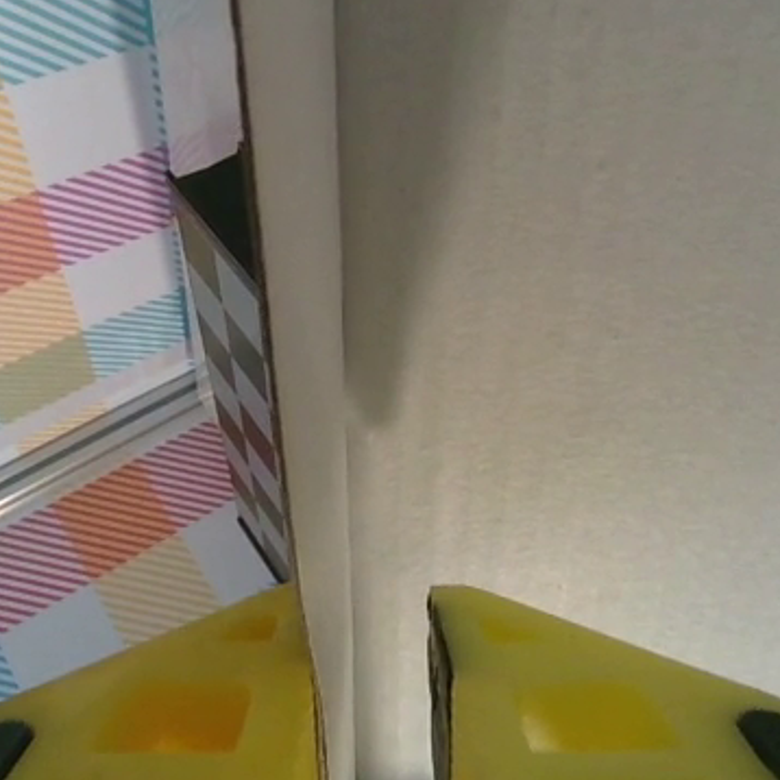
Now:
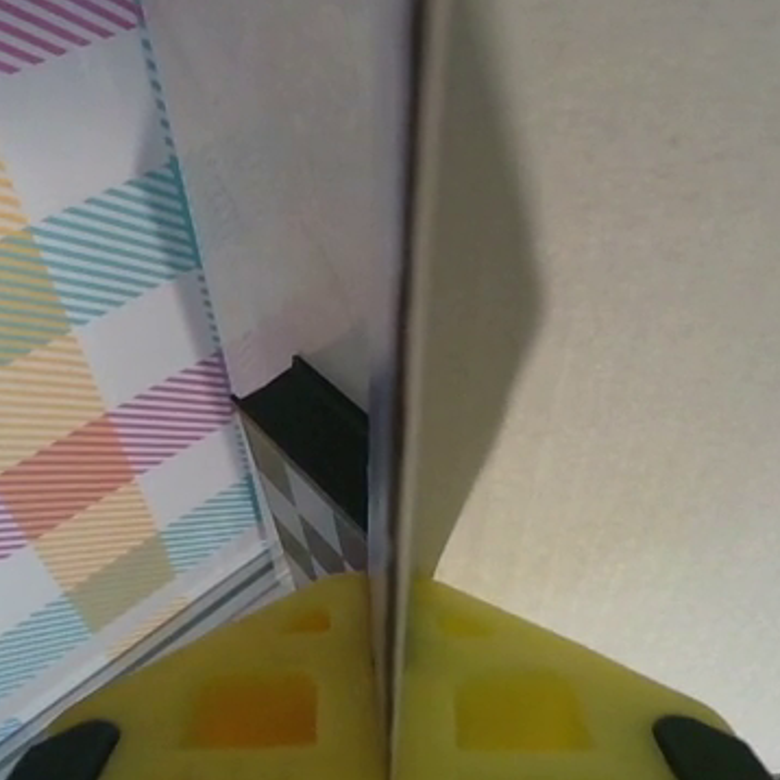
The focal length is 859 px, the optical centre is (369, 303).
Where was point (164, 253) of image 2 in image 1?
[114, 19]
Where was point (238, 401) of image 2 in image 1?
[173, 180]
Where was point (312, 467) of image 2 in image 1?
[242, 254]
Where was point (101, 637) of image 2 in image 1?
[12, 429]
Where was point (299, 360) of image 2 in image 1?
[245, 147]
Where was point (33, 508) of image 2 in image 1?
out of view
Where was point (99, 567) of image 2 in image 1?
[15, 357]
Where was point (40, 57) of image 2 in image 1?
out of view
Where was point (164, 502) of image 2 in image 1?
[90, 300]
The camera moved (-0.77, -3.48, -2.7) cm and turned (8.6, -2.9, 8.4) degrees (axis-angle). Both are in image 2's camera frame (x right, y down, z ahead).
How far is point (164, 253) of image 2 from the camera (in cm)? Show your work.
In image 1: (114, 19)
Lens distortion: small
With the camera's turn undone = (114, 19) rotated by (-8.6, 2.9, -8.4) degrees = (141, 193)
Parallax in y = 193 - 253 = -60 px
Pixels from centre = 193 - 303 = -110 px
Depth = (focal length × move down - pixels from centre × move ahead) / parallax = (859 × (-3.48) - (-110) × (-2.7)) / (-60) = (-2989.32 - 297) / (-60) = -3286.32 / (-60) = 54.8 cm
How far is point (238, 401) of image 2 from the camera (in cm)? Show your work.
In image 1: (173, 180)
Lens distortion: small
With the camera's turn undone = (173, 180) rotated by (-8.6, 2.9, -8.4) degrees = (213, 336)
Parallax in y = 336 - 401 = -65 px
Pixels from centre = 336 - 303 = 33 px
Depth = (focal length × move down - pixels from centre × move ahead) / parallax = (859 × (-3.48) - 33 × (-2.7)) / (-65) = (-2989.32 - (-89.1)) / (-65) = -2900.22 / (-65) = 44.6 cm
